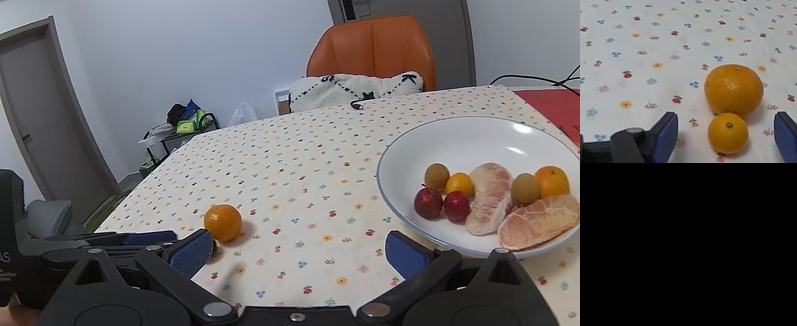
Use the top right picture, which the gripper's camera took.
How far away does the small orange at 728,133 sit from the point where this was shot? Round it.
It's 16 centimetres away.
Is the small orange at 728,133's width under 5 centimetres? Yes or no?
Yes
